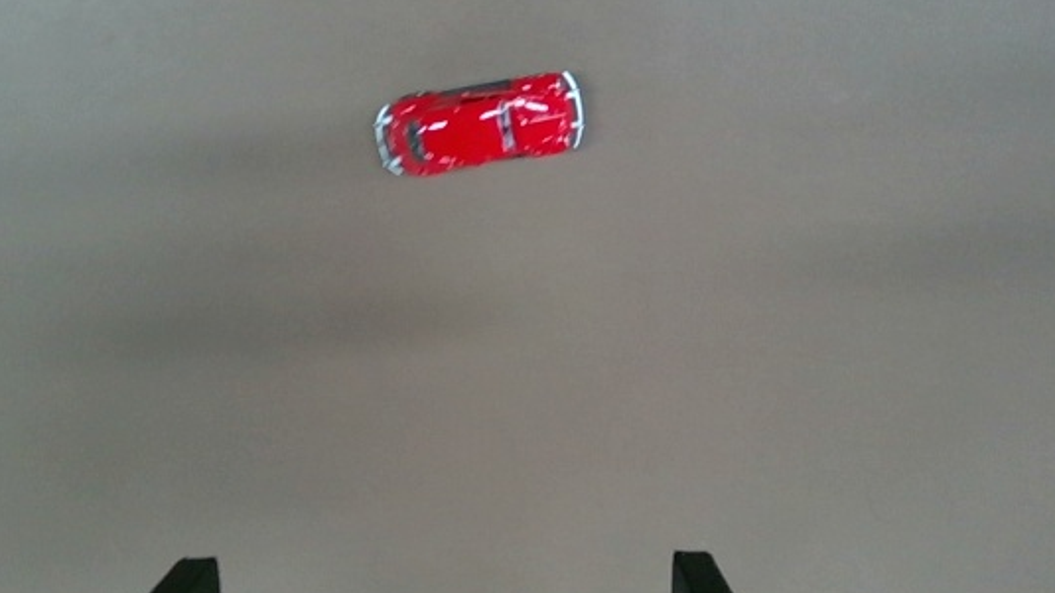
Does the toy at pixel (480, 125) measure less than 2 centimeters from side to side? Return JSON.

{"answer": false}

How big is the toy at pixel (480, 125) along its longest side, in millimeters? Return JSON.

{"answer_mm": 119}

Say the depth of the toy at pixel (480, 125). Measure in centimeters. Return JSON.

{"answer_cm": 42.3}

